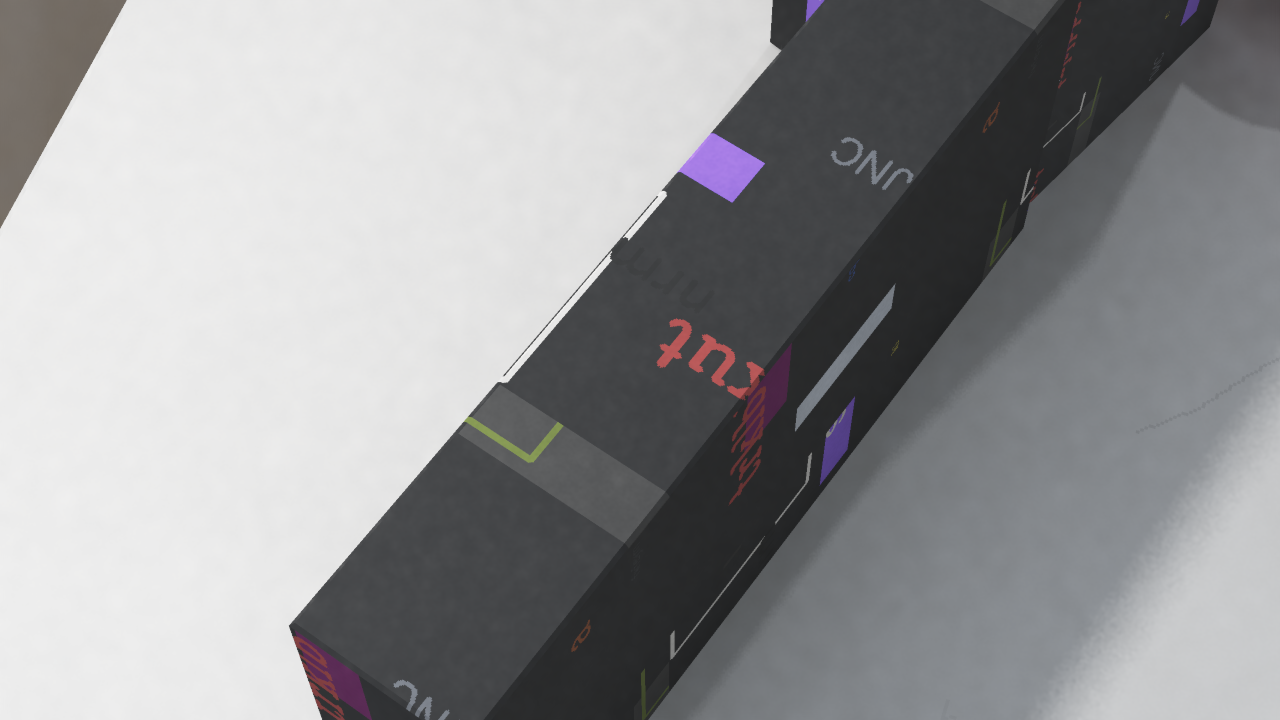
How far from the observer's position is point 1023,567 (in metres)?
0.483

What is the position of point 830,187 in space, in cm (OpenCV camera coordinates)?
(3.4, -3.1, 42.1)

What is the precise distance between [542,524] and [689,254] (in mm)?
57

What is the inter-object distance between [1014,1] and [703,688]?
0.147m

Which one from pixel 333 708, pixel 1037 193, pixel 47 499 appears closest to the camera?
pixel 333 708

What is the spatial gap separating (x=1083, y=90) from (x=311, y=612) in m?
0.213

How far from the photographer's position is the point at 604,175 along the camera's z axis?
1.741 ft

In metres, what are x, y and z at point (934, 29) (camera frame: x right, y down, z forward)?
(0.054, -0.061, 0.437)

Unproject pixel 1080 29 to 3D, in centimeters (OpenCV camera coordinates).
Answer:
(8.8, -6.6, 47.4)

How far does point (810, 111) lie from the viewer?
42.9 cm

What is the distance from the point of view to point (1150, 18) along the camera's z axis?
0.507m

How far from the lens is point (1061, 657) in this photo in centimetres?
47.4

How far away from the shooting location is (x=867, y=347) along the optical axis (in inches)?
17.96

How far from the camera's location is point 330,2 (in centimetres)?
55.5

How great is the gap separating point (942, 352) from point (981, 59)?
91mm

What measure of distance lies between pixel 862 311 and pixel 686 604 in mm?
64

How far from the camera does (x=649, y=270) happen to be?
1.354 feet

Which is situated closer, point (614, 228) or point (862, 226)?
point (862, 226)

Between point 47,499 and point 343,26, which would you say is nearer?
point 47,499

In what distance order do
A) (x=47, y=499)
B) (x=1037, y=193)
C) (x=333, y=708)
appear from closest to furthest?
(x=333, y=708) < (x=47, y=499) < (x=1037, y=193)

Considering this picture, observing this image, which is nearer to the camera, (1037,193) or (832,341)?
(832,341)

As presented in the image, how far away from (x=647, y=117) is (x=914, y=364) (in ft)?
0.287

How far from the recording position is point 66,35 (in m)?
1.012
